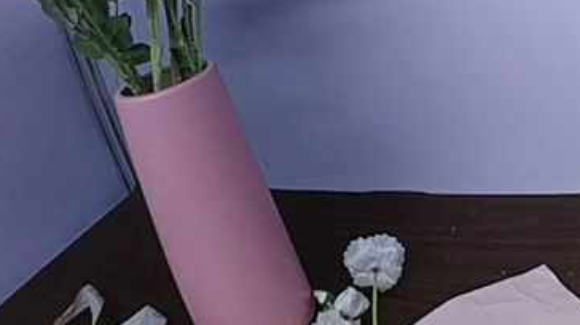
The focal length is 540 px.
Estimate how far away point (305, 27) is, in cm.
67.3
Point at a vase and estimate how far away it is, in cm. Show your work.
Pixel: (228, 247)
Edge pixels: (160, 238), (269, 193)
Size in the image = √((269 - 160)² + (238 - 193)²) = 118 px
Actual size ≈ 10.1 cm
Distance = focal length × actual size / size in the image = 540 × 10.1 / 118 = 46.2 cm
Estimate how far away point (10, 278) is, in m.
0.72
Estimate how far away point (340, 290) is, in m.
0.55
